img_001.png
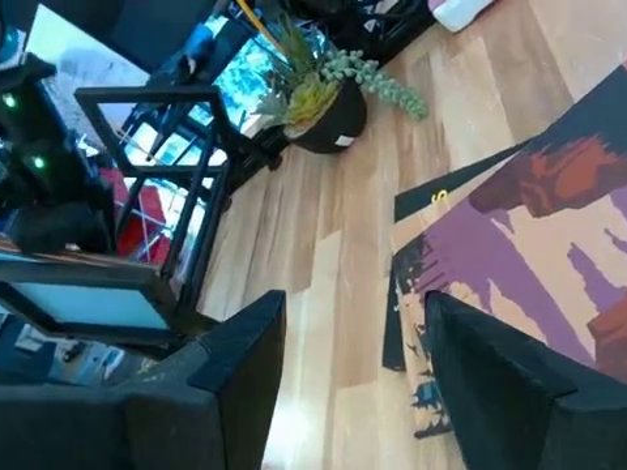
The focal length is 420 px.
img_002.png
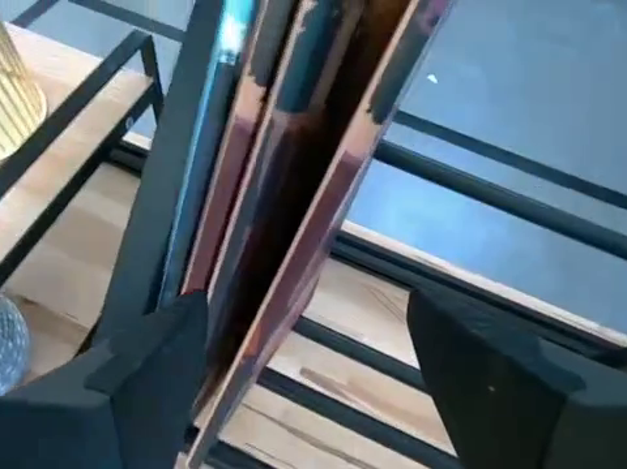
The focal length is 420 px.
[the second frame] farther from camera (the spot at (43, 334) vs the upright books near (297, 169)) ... the spot at (43, 334)
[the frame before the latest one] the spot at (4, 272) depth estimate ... 40.5 cm
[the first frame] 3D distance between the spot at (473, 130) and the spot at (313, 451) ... 29.2 cm
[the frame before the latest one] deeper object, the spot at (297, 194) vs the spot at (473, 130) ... the spot at (297, 194)
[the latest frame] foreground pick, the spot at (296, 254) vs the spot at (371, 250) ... the spot at (296, 254)
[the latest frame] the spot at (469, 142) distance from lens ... 159.2 cm
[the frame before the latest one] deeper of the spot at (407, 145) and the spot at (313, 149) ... the spot at (313, 149)
